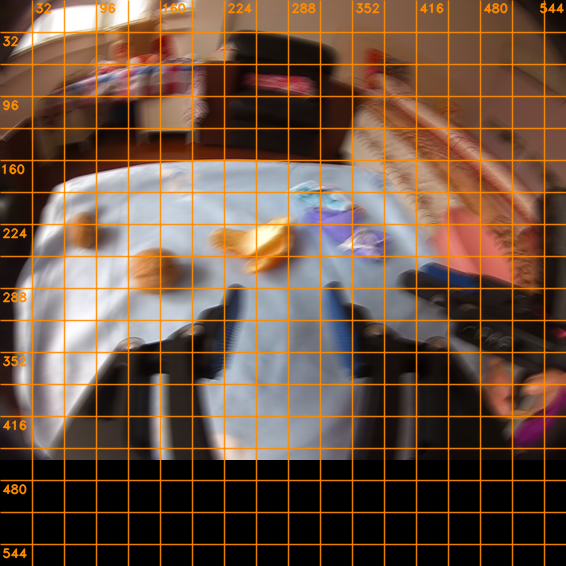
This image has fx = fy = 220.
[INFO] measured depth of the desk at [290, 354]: 0.146 m
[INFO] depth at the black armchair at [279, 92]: 1.121 m
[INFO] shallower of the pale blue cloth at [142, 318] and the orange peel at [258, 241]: the pale blue cloth
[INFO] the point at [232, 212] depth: 0.226 m
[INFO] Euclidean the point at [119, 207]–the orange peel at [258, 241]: 0.165 m
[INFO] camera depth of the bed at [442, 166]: 0.628 m
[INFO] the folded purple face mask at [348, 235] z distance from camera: 0.217 m
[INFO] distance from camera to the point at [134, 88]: 0.792 m
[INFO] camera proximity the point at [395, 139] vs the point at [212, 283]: the point at [212, 283]
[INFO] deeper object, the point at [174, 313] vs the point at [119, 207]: the point at [119, 207]
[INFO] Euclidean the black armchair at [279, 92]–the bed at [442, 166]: 0.994 m
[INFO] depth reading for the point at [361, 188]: 0.305 m
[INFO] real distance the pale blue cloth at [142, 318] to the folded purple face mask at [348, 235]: 0.206 m
